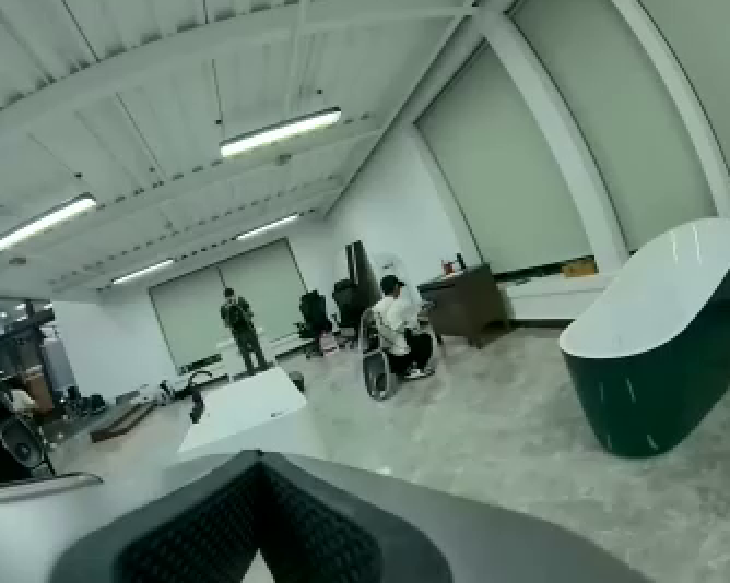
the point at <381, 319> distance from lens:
3.16 m
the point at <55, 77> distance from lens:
1.16 m
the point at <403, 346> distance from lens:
3.13 m
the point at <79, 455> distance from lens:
3.24 m
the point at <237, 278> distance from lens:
4.87 m
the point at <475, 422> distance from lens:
2.03 m
